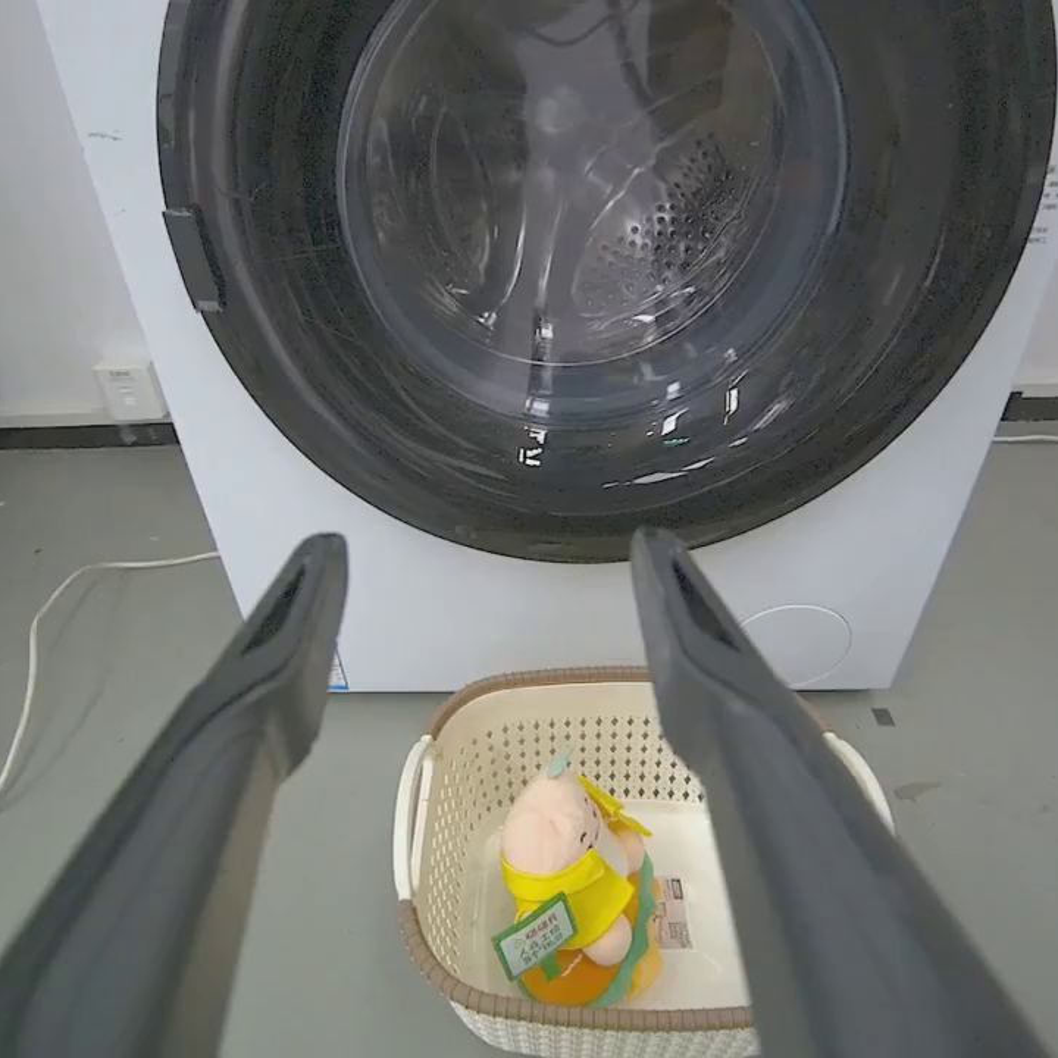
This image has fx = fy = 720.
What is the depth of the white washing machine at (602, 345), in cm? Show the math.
Actual span ≈ 59.6 cm
Endpoints: (149, 345), (1024, 345)
Apparent span = 1024 − 149 = 875 px
Distance = focal length × actual span / apparent span = 720 × 59.6 / 875 = 49.0 cm
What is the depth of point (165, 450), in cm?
120.3
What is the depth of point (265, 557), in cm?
61.0
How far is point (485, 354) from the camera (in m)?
0.535
